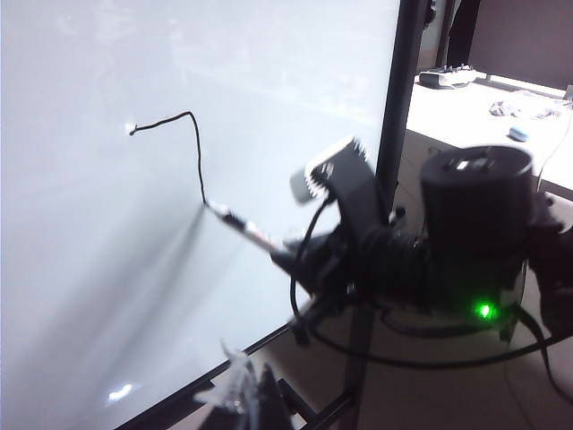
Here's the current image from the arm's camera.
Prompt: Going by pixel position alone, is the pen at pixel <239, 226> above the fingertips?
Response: Yes.

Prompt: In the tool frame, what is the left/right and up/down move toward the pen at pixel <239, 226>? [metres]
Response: Move 0.05 metres left and 0.13 metres down.

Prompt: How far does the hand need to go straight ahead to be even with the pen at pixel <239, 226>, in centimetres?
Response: Around 29 centimetres to go.

